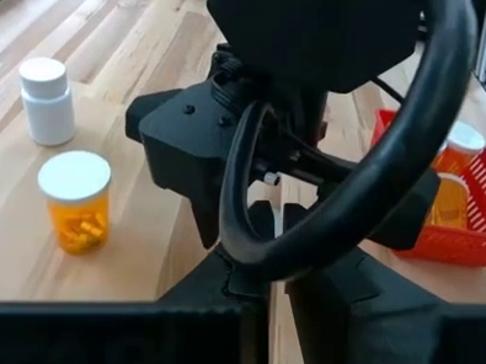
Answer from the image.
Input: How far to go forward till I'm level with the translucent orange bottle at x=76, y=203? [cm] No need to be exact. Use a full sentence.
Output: Depth-wise, along the approach, the translucent orange bottle at x=76, y=203 lies in front of the fingers by 13 cm.
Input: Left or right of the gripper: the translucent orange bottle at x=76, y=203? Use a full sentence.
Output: To grasp the translucent orange bottle at x=76, y=203, the jaws have to slide left.
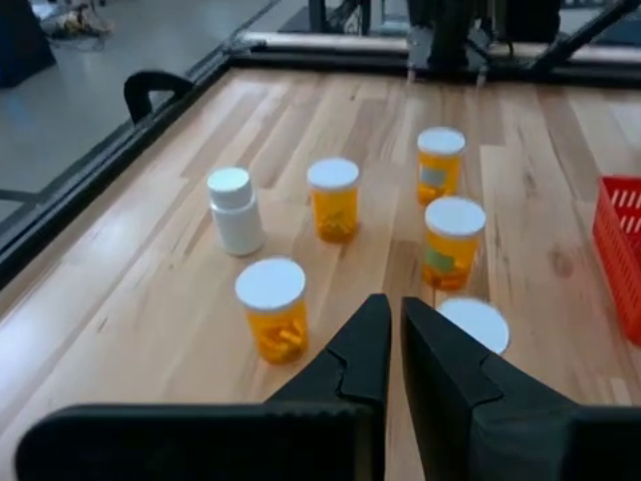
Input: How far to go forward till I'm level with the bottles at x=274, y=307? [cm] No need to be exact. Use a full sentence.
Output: Depth-wise, along the approach, the bottles at x=274, y=307 lies in front of the fingers by 14 cm.
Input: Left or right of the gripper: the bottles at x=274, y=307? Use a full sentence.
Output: To grasp the bottles at x=274, y=307, the jaws have to slide left.
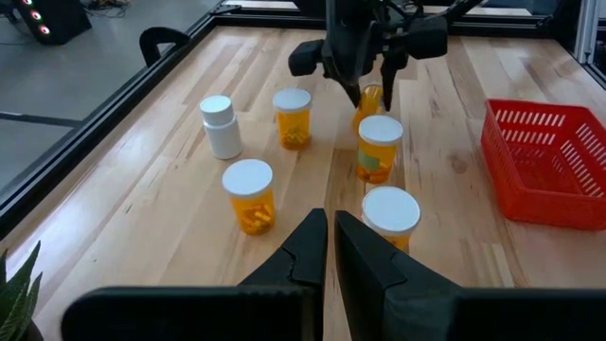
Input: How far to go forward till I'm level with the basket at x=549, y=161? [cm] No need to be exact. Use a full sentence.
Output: Depth-wise, along the approach, the basket at x=549, y=161 lies in front of the fingers by 26 cm.
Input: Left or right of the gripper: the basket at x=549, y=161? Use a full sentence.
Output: To grasp the basket at x=549, y=161, the jaws have to slide right.
